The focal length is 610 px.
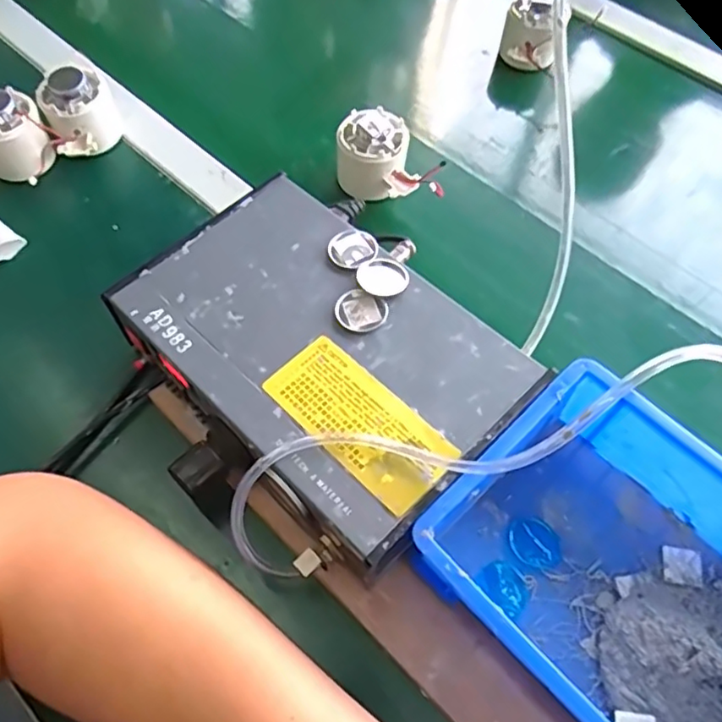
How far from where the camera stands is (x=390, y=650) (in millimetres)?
342

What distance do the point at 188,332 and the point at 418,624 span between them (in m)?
0.216

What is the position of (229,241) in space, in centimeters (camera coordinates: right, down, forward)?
(-8.6, -7.8, 39.9)

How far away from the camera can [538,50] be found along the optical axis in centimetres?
57.4

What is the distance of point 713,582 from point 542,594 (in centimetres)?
9.6

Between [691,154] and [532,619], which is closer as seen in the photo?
[532,619]

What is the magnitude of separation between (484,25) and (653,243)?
16.85 inches

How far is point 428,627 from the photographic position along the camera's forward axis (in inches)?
13.60

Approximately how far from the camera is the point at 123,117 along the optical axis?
51.9cm

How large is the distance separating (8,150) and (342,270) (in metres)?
0.294

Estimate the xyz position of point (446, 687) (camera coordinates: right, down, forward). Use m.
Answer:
(0.046, 0.176, 0.330)

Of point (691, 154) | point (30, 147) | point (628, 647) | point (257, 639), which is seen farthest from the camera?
point (691, 154)

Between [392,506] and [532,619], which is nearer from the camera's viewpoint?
[392,506]

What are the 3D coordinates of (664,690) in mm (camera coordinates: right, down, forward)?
(154, 167, 316)

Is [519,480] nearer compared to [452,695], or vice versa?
[452,695]

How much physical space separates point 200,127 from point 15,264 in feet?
4.215

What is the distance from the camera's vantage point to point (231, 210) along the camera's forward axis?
414 mm

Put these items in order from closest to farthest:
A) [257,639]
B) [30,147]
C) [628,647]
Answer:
[257,639], [628,647], [30,147]

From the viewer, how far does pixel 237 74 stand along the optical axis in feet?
5.259

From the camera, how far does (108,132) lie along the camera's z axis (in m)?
0.504

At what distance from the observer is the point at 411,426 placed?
33.7 cm

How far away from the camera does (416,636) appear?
13.54 inches

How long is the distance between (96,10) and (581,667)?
769 mm
